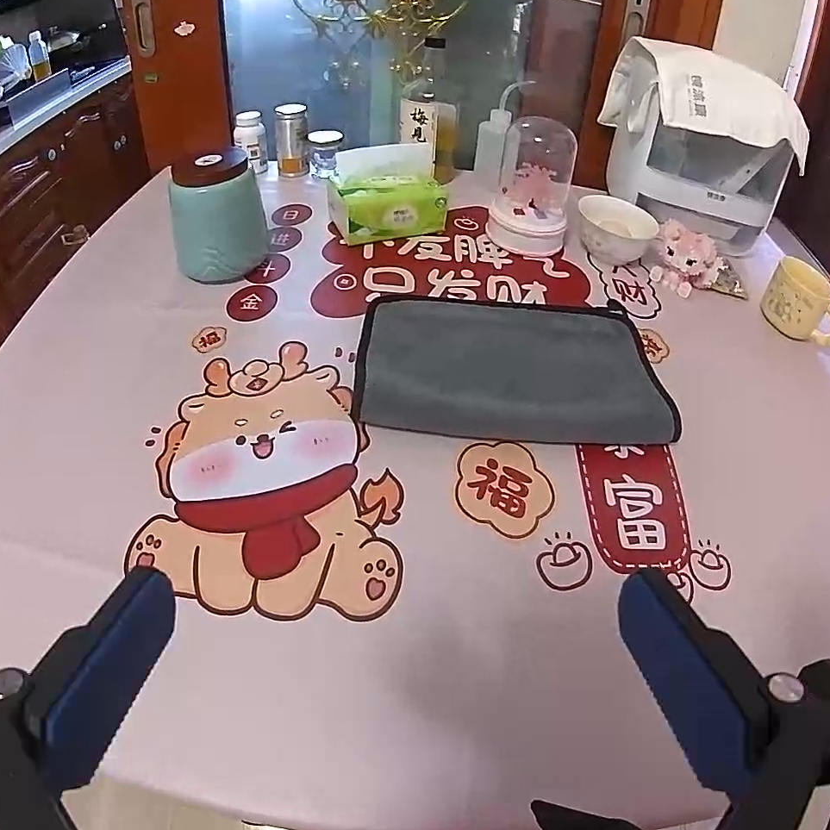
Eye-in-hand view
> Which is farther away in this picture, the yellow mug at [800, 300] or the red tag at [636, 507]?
yellow mug
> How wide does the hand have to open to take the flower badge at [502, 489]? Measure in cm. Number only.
8.5
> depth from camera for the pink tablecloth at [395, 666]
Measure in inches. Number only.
12.7
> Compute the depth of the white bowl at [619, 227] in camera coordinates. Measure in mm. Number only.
631
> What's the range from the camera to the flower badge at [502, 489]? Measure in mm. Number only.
415
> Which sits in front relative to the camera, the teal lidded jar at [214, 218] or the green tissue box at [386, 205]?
teal lidded jar
